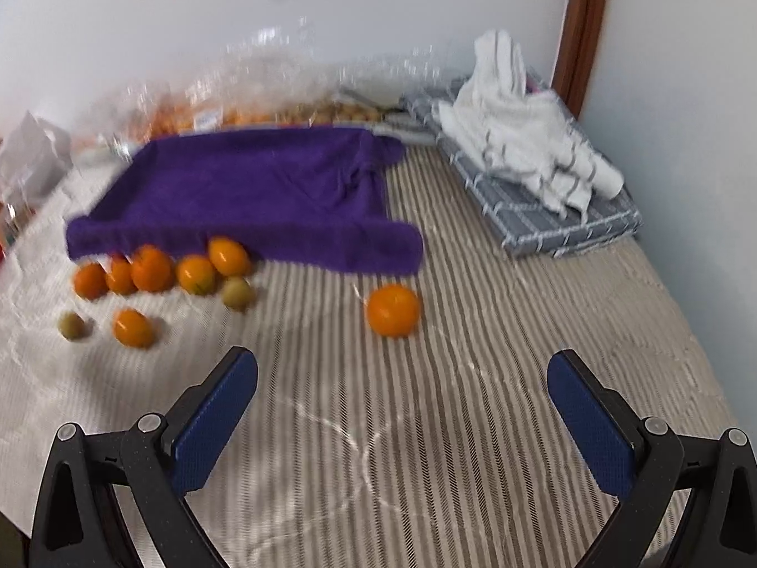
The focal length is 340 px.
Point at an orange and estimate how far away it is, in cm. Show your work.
Pixel: (394, 306)
Endpoints: (365, 310), (420, 310)
Size in pixels = 420 − 365 = 55 px
Real size ≈ 3.8 cm
Distance = focal length × real size / size in pixels = 340 × 3.8 / 55 = 23.5 cm
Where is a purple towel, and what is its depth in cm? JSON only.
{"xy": [295, 193], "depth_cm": 35.8}
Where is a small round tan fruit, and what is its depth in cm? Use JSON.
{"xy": [239, 294], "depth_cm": 24.3}
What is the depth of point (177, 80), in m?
0.463
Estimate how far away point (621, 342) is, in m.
0.251
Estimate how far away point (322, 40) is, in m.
0.478
